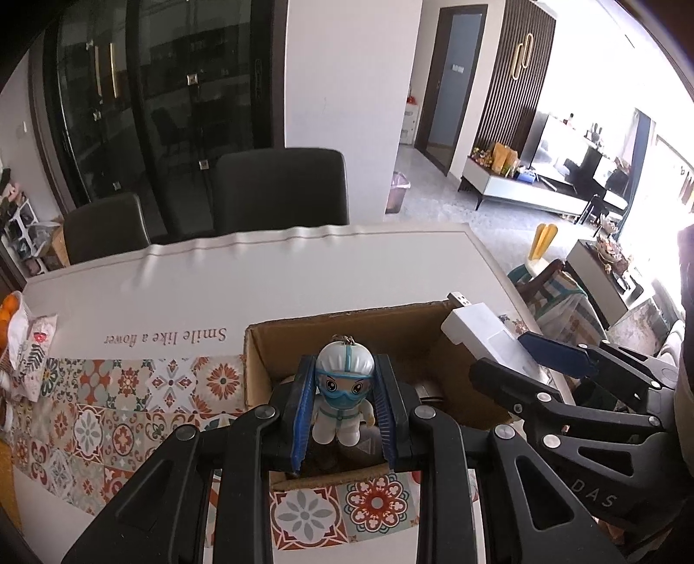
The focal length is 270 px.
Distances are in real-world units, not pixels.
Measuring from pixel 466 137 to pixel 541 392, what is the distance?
9.034 ft

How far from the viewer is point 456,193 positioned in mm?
2357

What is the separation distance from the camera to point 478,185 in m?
2.06

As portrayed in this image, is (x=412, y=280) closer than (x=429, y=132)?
Yes

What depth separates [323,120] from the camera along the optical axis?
3.547 ft

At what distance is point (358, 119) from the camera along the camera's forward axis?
111.2 centimetres

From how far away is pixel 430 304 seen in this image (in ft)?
0.89

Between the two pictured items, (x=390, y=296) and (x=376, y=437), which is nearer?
(x=376, y=437)

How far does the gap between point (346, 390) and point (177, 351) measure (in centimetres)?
38.2

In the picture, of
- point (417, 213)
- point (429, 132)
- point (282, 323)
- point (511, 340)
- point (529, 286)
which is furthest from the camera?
point (429, 132)

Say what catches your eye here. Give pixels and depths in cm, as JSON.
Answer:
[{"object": "small figurine", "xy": [343, 399], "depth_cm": 10.4}, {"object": "bench", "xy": [304, 269], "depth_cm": 50.0}]

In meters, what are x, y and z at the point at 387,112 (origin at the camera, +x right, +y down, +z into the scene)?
(0.219, -0.914, 1.098)

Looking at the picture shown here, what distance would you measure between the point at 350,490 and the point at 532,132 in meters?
3.14

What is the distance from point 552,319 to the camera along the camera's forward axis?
18.40 inches

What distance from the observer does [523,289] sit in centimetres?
55.8

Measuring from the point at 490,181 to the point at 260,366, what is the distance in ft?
7.81

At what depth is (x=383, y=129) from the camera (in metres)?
1.18

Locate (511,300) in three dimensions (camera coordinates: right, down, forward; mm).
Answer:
(360, 12, 494)
